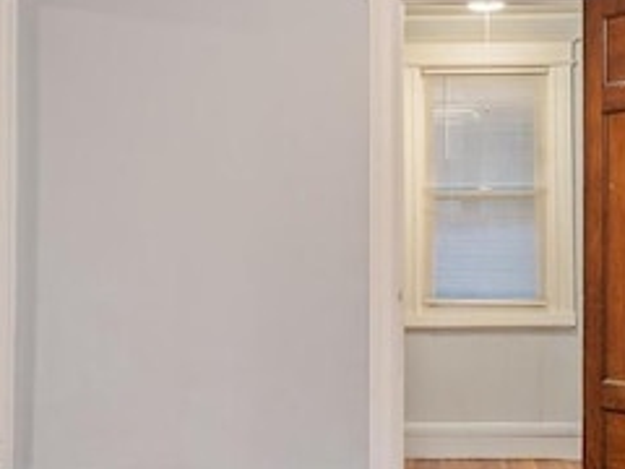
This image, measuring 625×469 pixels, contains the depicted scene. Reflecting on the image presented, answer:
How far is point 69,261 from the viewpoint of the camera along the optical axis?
414 cm

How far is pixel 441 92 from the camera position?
5.44 metres

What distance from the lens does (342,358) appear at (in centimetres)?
400

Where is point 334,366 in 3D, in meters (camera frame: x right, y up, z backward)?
(0.10, -0.55, -4.00)

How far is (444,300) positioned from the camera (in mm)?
5409

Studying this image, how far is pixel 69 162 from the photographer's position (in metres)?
4.15

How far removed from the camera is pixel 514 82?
5.37 meters

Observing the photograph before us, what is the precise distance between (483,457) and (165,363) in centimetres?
206

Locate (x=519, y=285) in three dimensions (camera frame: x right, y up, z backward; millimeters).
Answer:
(1175, -289, -5358)

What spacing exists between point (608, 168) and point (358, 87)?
1076 millimetres

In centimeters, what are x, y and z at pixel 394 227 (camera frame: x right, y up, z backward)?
(35, 2, -401)

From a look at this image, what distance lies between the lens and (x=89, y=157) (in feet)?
13.6

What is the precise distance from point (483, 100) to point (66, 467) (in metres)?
2.94

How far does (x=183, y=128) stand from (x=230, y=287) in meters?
0.69

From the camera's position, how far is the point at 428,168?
544 cm

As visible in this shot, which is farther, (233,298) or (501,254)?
(501,254)

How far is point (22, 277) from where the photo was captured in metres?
4.15

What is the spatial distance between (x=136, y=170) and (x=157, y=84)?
37cm

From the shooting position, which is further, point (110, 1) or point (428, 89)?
point (428, 89)

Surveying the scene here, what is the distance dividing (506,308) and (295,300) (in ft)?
5.75
